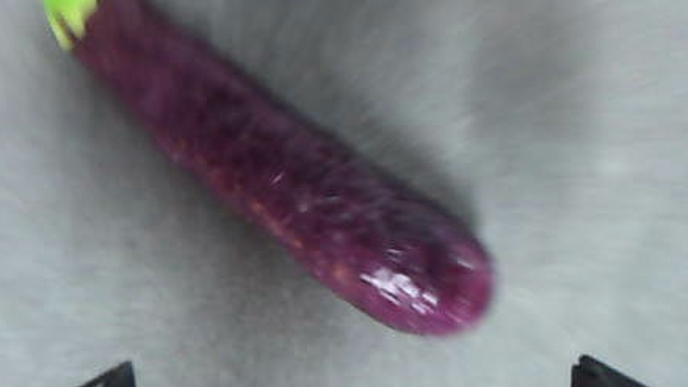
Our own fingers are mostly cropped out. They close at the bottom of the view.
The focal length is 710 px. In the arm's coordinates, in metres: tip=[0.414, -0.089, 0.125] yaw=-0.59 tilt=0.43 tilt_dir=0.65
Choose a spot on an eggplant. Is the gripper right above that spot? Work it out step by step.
Eggplant: pixel (284, 184)
Where the gripper would land: (309, 331)
Offset right in the image ≈ -0.010 m
Offset up in the image ≈ 0.047 m
Image right, in the arm's axes = (cos(yaw), sin(yaw)) = (cos(-0.59), sin(-0.59)) = (0.831, -0.556)
Image up, in the arm's axes = (-sin(yaw), cos(yaw)) = (0.556, 0.831)
Move = offset right * image right + offset up * image up = -0.010 * (0.831, -0.556) + 0.047 * (0.556, 0.831) = (0.018, 0.045) m
Goal = tip + move = (0.414, -0.089) + (0.018, 0.045) = (0.432, -0.044) m
Length of the move = sqrt(0.018^2 + 0.045^2) = 0.048 m
Lined up (within 0.02 m)? 0.048 >= 0.02, so no
